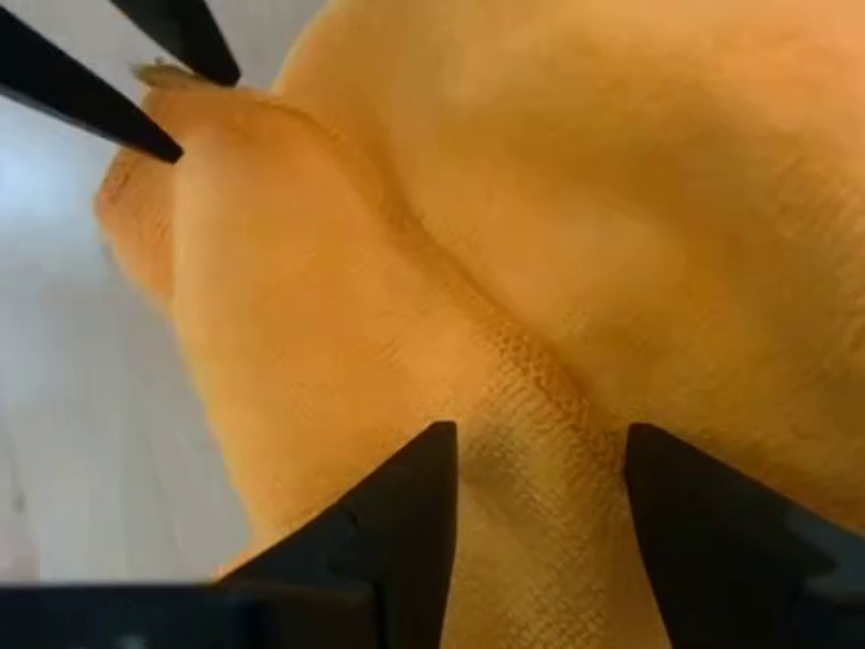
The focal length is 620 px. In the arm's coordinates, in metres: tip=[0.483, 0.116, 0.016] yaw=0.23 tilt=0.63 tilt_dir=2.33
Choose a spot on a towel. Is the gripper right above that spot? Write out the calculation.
Towel: pixel (564, 218)
Spot straight below the gripper: (564, 450)
Gap right in the image ≈ 0.002 m
Gap up in the image ≈ 0.044 m
Image right, in the arm's axes = (cos(yaw), sin(yaw)) = (cos(0.23), sin(0.23)) = (0.974, 0.228)
Image up, in the arm's axes = (-sin(yaw), cos(yaw)) = (-0.228, 0.974)
Move = gap right × image right + gap up × image up = 0.002 × (0.974, 0.228) + 0.044 × (-0.228, 0.974) = (-0.008, 0.043) m
Target = tip + move = (0.483, 0.116) + (-0.008, 0.043) = (0.475, 0.159) m
Distance to move = √((-0.008)² + 0.043²) = 0.044 m
Lined up (within 0.02 m)? 0.044 ≥ 0.02, so no
